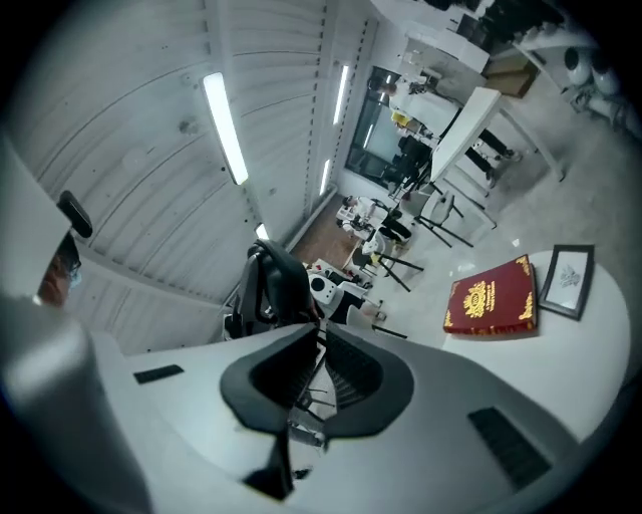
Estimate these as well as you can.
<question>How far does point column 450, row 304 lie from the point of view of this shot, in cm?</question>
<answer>Close to 39.5 cm.</answer>
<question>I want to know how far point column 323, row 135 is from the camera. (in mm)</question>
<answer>It's about 3092 mm away.</answer>
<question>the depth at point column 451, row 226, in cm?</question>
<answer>Point column 451, row 226 sits about 157.9 cm away.</answer>
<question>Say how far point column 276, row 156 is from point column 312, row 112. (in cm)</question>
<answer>Around 124.1 cm.</answer>
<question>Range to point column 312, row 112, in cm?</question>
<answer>Roughly 240.4 cm.</answer>
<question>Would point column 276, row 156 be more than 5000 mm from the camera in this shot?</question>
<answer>no</answer>
